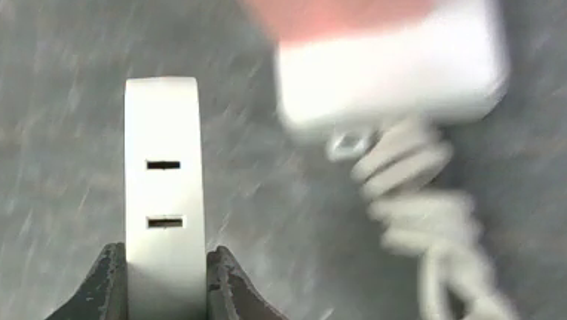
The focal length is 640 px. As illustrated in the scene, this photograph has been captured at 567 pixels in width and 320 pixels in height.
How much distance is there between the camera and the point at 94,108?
30.2cm

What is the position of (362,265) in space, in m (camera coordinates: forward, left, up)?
(0.259, -0.030, -0.042)

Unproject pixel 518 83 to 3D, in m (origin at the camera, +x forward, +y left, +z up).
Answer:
(0.263, -0.088, 0.029)

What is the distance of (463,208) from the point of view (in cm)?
22.8

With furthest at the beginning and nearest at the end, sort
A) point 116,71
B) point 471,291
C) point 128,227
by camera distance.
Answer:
point 116,71
point 471,291
point 128,227

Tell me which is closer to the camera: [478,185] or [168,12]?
[478,185]

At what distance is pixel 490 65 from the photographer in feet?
0.774

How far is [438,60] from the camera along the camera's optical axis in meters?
0.240

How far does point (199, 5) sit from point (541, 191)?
165 mm

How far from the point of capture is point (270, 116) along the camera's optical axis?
0.925 feet

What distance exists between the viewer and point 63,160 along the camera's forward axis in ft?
0.985

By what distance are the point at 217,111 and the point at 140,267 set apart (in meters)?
0.165

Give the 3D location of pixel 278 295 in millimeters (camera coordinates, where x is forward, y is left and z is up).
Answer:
(263, 3, -55)

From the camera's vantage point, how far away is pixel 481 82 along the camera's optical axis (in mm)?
235

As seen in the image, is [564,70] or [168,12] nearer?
[564,70]

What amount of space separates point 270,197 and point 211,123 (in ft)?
0.145

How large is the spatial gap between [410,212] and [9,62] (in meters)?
0.219

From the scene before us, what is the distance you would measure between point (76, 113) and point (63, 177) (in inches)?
1.27

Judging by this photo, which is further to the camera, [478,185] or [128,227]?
[478,185]

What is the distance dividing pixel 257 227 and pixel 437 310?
7.9cm

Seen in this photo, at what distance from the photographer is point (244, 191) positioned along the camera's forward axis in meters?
0.276

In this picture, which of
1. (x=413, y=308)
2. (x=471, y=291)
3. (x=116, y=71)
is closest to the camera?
(x=471, y=291)

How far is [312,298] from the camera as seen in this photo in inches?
10.24
